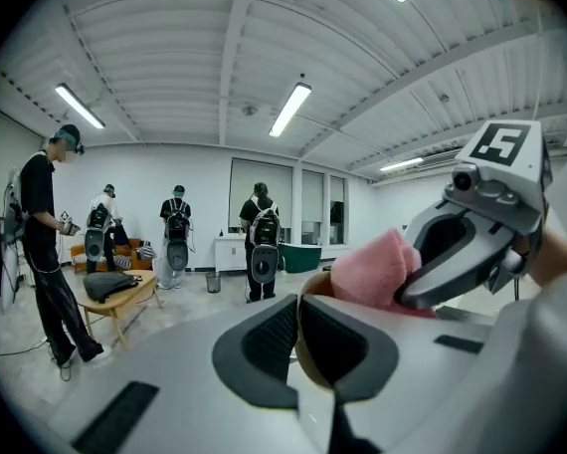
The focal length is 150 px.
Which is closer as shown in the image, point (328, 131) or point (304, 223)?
point (328, 131)

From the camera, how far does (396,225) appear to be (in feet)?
13.740

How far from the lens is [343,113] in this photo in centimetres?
200.4

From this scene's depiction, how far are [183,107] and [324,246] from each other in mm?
4489

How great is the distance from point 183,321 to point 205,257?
70.48 inches

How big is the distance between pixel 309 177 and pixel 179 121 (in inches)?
132.20

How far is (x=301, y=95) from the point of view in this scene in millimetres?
1389

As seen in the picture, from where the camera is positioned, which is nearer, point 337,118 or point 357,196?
point 337,118

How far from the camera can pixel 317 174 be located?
4.159m

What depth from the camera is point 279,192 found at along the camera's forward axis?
12.299 ft

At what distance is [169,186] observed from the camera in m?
2.721

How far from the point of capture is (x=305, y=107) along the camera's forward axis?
6.421 ft

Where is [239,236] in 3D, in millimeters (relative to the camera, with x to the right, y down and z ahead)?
(-873, 188, 2914)

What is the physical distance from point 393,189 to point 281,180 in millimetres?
3781

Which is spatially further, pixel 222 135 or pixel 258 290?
pixel 222 135

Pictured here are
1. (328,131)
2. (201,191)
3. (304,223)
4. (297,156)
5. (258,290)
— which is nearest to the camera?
(258,290)

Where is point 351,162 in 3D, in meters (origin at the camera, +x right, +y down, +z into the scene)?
(1.997, -1.906, 3.958)

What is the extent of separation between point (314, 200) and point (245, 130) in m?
2.525

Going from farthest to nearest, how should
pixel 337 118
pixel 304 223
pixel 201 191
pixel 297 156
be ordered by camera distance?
1. pixel 304 223
2. pixel 297 156
3. pixel 201 191
4. pixel 337 118

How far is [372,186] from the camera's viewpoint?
4.792 metres

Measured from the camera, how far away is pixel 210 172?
3061 millimetres

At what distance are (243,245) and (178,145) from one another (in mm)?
2646

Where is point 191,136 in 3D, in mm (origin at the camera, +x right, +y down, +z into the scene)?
(-1967, -1872, 2629)
